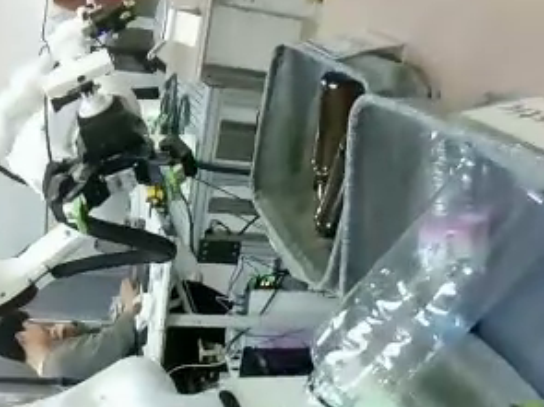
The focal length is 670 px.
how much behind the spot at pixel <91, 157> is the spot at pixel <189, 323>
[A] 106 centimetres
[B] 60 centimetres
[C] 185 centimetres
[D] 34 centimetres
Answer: C
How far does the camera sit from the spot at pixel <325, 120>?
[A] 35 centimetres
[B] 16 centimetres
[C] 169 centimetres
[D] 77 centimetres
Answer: D
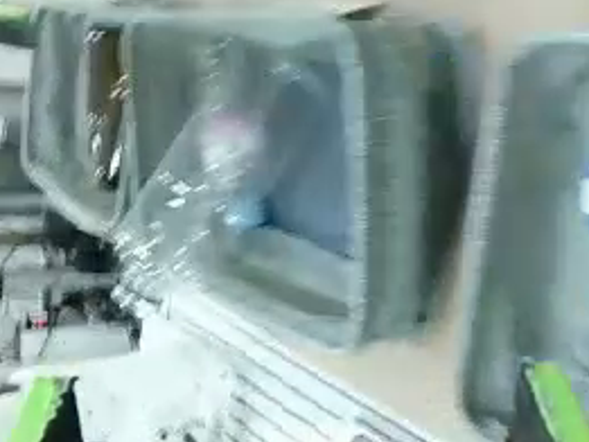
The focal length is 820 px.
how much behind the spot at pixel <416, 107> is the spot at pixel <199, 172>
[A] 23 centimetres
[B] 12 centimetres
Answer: A
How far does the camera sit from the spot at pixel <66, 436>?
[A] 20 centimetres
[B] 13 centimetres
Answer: B
